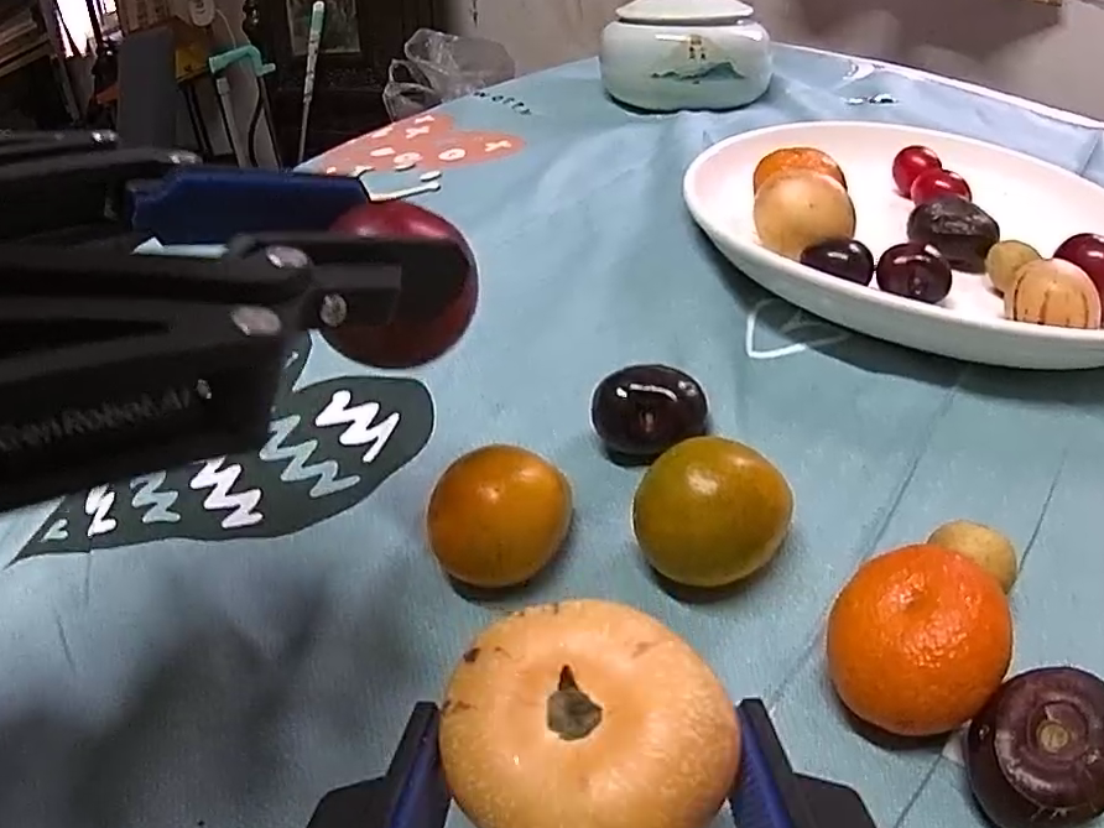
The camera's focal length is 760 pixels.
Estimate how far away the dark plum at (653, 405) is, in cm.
23.3
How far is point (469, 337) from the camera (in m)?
0.295
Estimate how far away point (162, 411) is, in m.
0.081
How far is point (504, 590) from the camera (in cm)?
20.4
